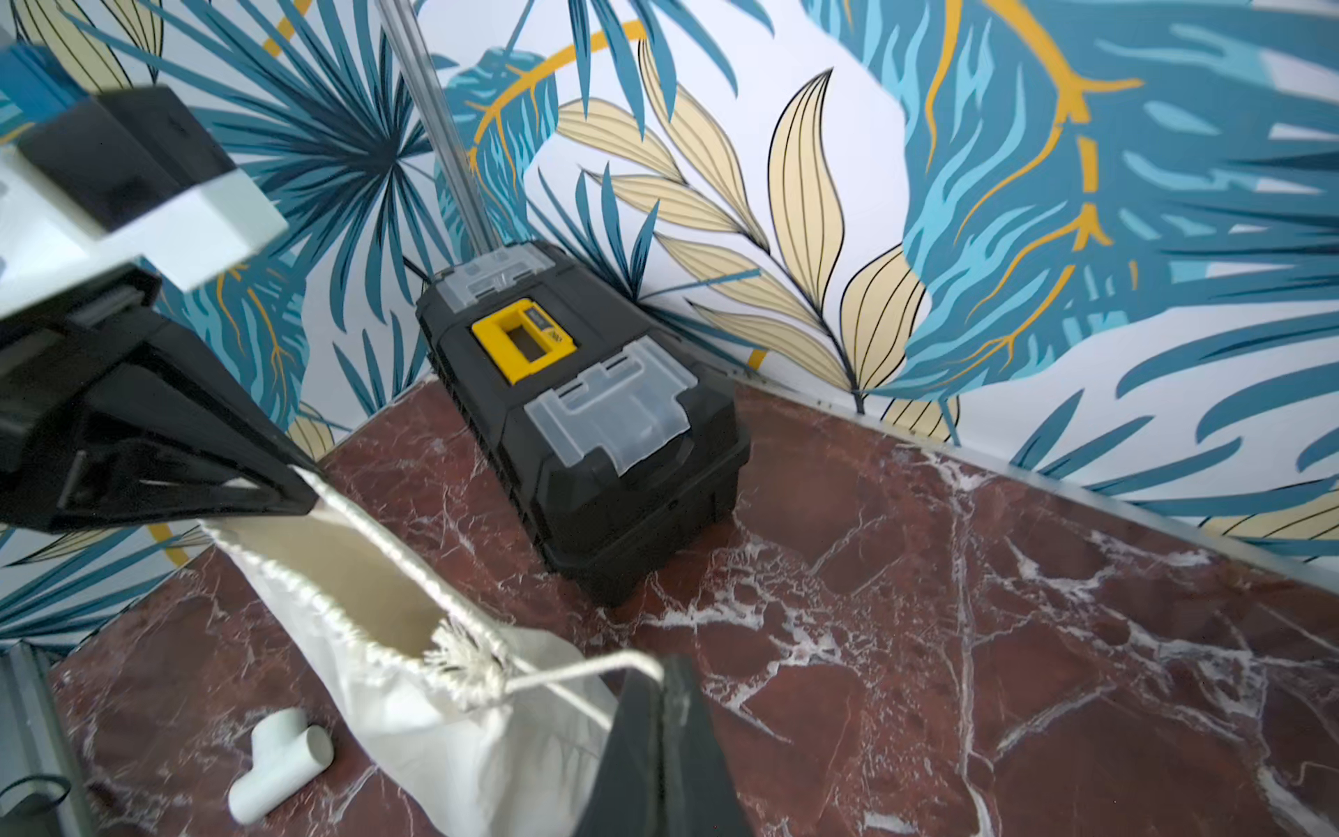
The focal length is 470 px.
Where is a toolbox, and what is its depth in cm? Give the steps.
Location: (597, 413)
Endpoints: (490, 461), (684, 350)
Apparent size = √((684 - 490)² + (461 - 350)²) = 224 px
Real size ≈ 19.5 cm
Depth = focal length · real size / apparent size = 470 · 19.5 / 224 = 40.9 cm
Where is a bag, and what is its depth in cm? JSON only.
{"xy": [490, 745], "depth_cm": 15.7}
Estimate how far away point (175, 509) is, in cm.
18.6
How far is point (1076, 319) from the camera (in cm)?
42.2
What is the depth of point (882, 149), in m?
0.428
